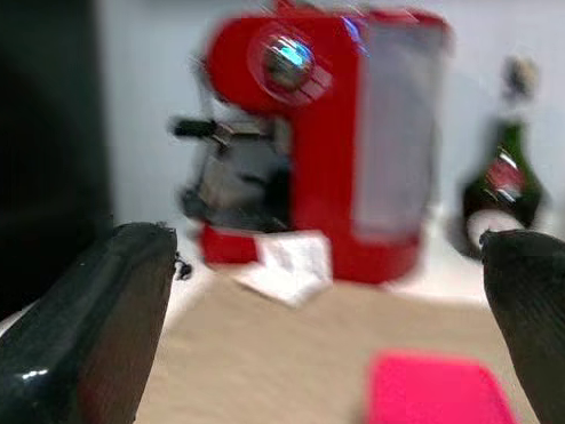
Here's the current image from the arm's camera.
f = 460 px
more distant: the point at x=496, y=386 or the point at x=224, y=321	The point at x=224, y=321
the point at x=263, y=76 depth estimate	18 in
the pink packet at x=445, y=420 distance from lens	8 in
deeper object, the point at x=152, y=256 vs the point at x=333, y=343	The point at x=333, y=343
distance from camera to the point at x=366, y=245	19 in
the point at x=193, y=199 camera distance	22 in
